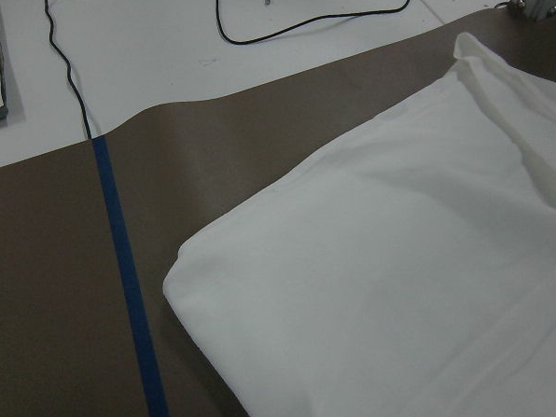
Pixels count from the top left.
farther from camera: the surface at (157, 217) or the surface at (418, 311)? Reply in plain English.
It's the surface at (157, 217).
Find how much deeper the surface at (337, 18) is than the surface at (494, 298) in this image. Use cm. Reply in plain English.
It's 31.1 centimeters deeper.
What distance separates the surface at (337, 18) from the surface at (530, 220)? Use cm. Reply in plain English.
Around 39.0 centimeters.
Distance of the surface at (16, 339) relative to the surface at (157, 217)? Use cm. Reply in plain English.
Straight line: 10.8 centimeters.
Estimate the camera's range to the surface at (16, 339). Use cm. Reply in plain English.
Around 25.4 centimeters.
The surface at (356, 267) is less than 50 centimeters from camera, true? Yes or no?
Yes
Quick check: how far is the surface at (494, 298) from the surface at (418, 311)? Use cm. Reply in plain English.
Around 4.5 centimeters.
